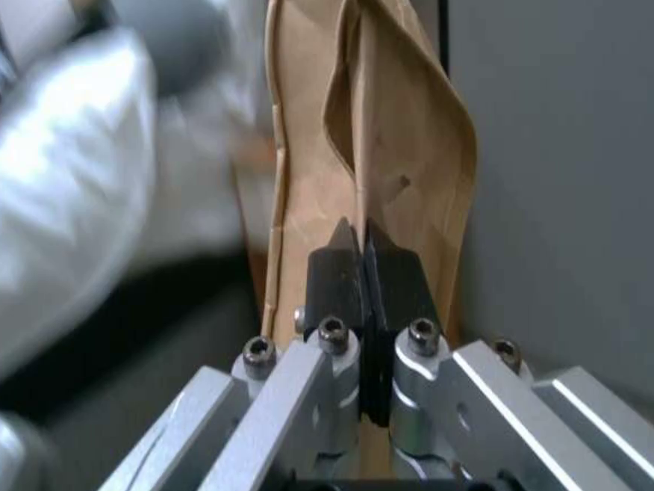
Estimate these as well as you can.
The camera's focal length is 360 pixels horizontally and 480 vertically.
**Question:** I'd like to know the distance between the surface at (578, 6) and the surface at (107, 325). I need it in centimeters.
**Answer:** The distance separating the surface at (578, 6) and the surface at (107, 325) is roughly 86.4cm.

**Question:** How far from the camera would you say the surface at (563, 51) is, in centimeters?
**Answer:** The surface at (563, 51) is at a depth of 58.0cm.

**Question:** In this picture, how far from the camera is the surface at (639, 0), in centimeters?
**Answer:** The range from the camera to the surface at (639, 0) is 50.0cm.

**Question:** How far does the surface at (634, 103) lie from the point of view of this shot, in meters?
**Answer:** Measured from the camera, the surface at (634, 103) is 0.545m away.

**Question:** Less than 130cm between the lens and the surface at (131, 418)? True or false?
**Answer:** True

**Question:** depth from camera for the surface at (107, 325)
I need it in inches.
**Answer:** The z-distance from the camera to the surface at (107, 325) is 24.8in.

